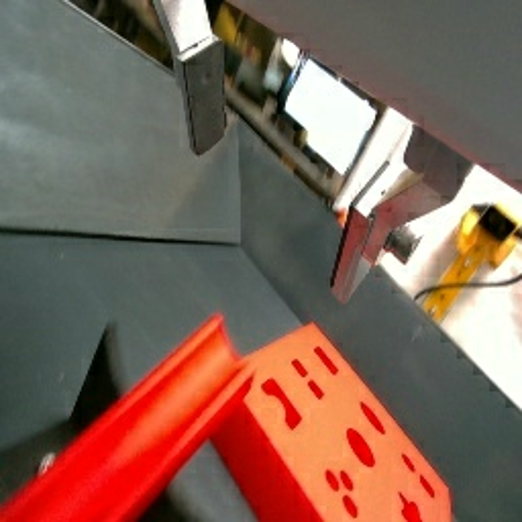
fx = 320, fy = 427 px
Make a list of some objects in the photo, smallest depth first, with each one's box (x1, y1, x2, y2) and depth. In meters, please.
1. red perforated box: [214, 324, 451, 522]; 0.287 m
2. yellow tool: [422, 204, 522, 322]; 0.512 m

